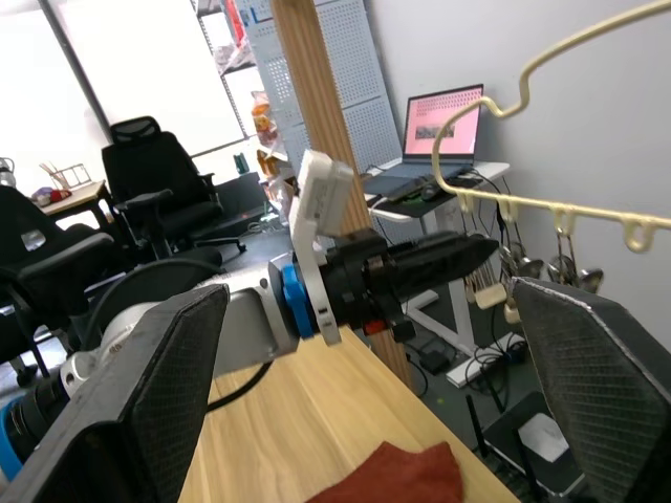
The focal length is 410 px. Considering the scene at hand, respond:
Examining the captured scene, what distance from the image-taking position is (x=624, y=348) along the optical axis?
0.214 feet

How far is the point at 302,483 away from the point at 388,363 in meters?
0.229

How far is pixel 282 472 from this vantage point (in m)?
0.411

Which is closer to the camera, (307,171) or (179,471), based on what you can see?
(179,471)

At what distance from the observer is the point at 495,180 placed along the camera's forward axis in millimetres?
1240

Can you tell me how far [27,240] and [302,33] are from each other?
5.508 feet

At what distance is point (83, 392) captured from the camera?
2.45 inches

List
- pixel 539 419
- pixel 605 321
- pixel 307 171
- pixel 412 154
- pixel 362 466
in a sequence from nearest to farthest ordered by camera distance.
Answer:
pixel 605 321
pixel 307 171
pixel 362 466
pixel 539 419
pixel 412 154

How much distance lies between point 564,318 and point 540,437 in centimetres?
107.0

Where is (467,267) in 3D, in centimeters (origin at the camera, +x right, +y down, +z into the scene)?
(8.5, 1.2, 26.3)

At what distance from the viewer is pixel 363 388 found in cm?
48.6

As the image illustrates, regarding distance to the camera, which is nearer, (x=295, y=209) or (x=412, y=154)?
(x=295, y=209)

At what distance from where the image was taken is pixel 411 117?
145.4 cm

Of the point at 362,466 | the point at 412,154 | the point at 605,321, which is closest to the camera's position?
the point at 605,321

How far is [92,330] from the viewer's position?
274 millimetres

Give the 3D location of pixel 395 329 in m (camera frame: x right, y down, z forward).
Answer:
(0.037, 0.049, 0.247)

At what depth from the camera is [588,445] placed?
7.5 cm

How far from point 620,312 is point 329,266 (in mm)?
191

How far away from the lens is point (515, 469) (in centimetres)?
93.0

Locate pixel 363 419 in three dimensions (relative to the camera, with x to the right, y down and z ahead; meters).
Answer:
(0.031, 0.185, 0.441)

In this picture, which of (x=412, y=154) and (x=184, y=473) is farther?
(x=412, y=154)

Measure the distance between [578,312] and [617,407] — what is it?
1.7cm
